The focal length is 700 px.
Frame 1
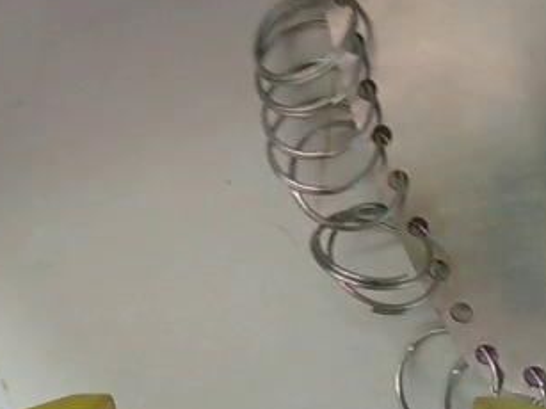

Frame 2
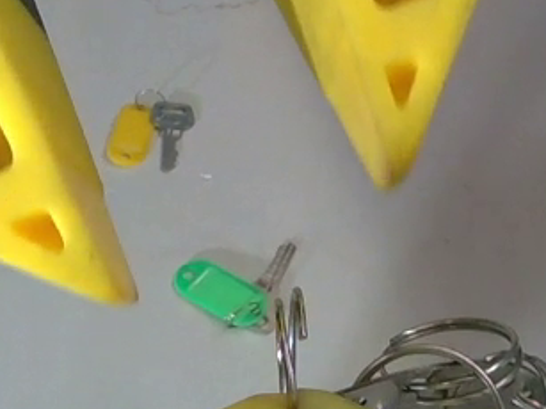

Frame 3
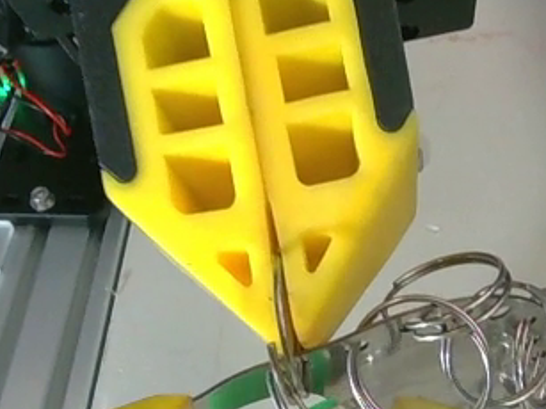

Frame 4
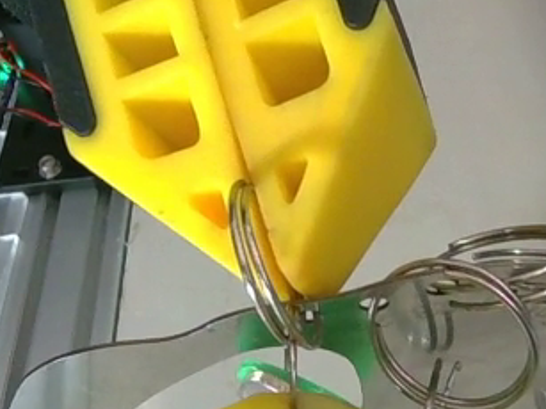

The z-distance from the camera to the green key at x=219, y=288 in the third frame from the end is 32.7 cm.
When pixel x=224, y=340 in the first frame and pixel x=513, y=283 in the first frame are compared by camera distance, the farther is pixel x=224, y=340 in the first frame.
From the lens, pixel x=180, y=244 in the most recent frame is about 36.4 cm away.
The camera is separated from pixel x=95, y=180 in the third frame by 38.6 cm.
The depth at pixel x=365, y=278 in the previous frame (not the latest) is 11.5 cm.
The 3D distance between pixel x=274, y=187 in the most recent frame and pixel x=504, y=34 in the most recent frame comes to 36.9 cm.
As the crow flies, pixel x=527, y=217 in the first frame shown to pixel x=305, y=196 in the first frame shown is 4.7 cm.
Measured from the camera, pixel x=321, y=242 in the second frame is 35.4 cm away.
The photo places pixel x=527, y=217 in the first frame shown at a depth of 13.4 cm.
